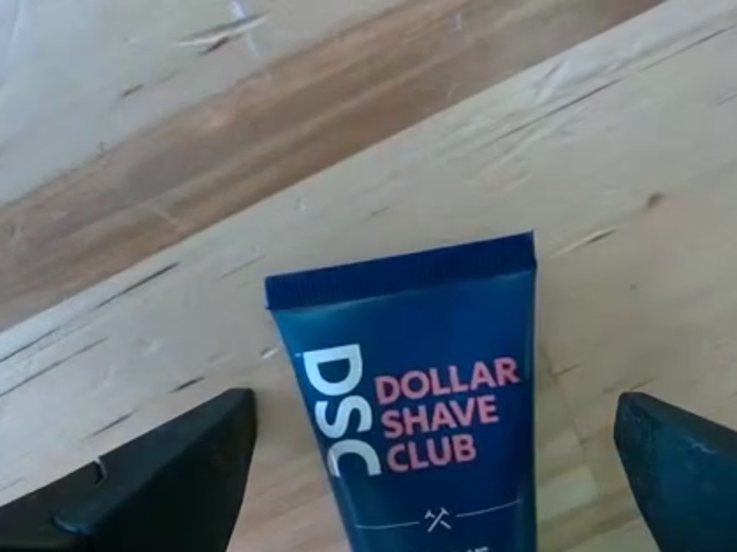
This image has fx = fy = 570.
Along its own axes, the gripper should go toward the dark blue tube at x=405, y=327 by 6 millimeters to the left and 22 millimeters up.
